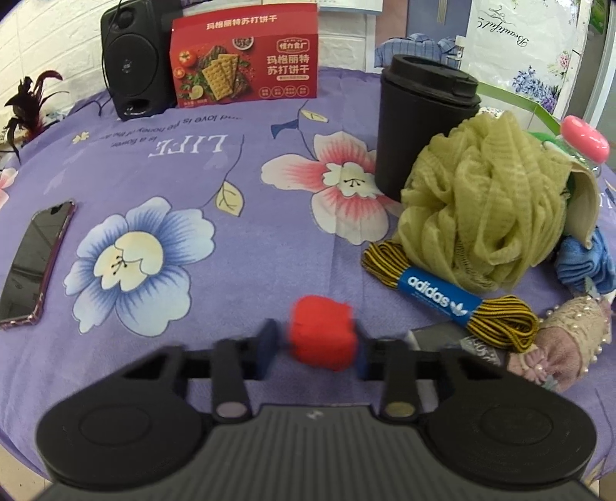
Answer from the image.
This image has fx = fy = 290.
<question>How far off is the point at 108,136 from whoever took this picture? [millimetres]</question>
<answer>~334 millimetres</answer>
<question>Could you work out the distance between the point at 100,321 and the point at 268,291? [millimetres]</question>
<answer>~122 millimetres</answer>
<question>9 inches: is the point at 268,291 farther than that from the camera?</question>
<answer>Nope</answer>
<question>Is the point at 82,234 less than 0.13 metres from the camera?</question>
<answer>Nope</answer>
